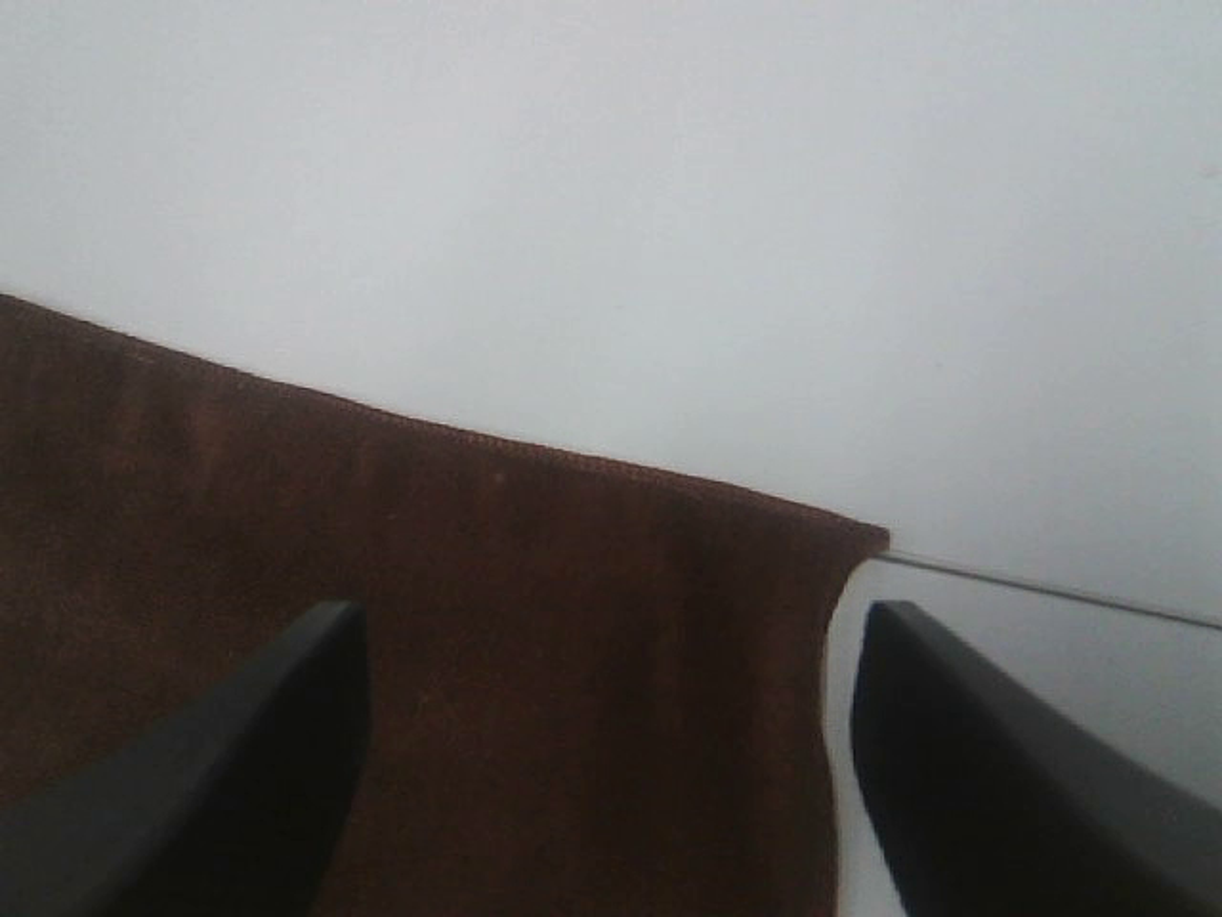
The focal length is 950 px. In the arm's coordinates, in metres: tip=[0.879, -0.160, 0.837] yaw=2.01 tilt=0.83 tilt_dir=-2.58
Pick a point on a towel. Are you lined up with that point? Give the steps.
Towel: at (422, 610)
Where the gripper would land, going straight down: (658, 764)
Offset right in the picture ≈ -0.052 m
Offset up in the picture ≈ 0.033 m
Picture right, in the arm's axes = (cos(yaw), sin(yaw)) = (cos(2.01), sin(2.01)) = (-0.425, 0.905)
Picture up, in the arm's axes = (-sin(yaw), cos(yaw)) = (-0.905, -0.425)
Move = offset right × picture right + offset up × picture up = -0.052 × (-0.425, 0.905) + 0.033 × (-0.905, -0.425) = (-0.008, -0.061) m
Goal = tip + move = (0.879, -0.160) + (-0.008, -0.061) = (0.871, -0.221) m
Distance to move = √((-0.008)² + (-0.061)²) = 0.062 m
Lined up (within 0.02 m)? 0.062 ≥ 0.02, so no
